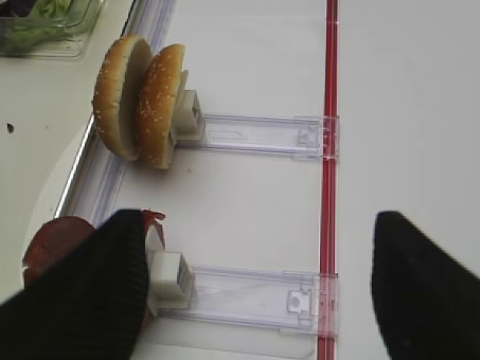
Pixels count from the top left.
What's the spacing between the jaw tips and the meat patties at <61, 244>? 0.229 meters.
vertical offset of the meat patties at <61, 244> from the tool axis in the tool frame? 0.116 meters down.
